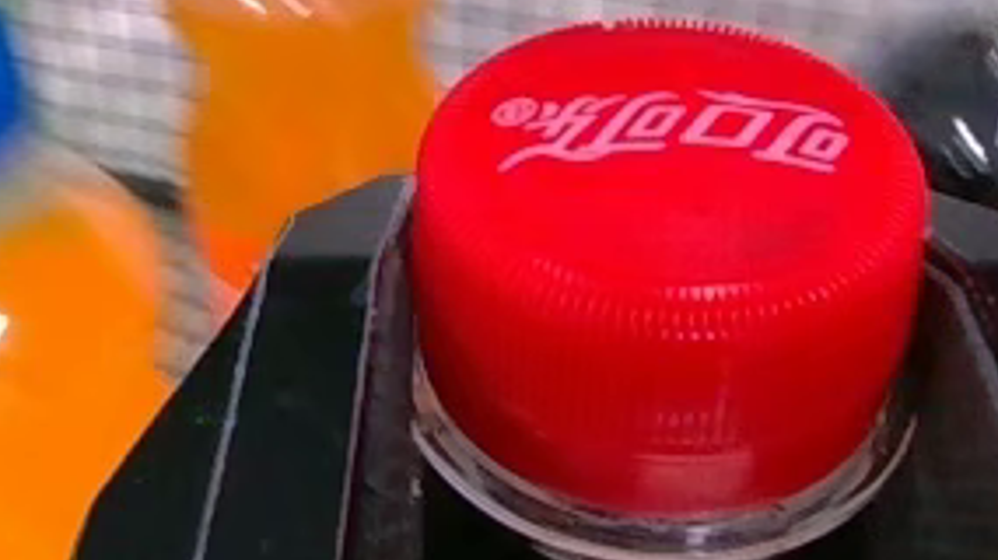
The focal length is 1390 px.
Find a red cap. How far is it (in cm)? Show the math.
Position in the image: (674, 246)
Endpoints: (415, 257), (919, 283)
Size in pixels = √((919 − 415)² + (283 − 257)²) = 505 px
Physical size ≈ 2.7 cm
Depth = focal length × physical size / size in pixels = 1390 × 2.7 / 505 = 7.4 cm
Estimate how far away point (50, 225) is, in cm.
20.1
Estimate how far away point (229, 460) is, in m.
0.065
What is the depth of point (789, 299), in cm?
6.8
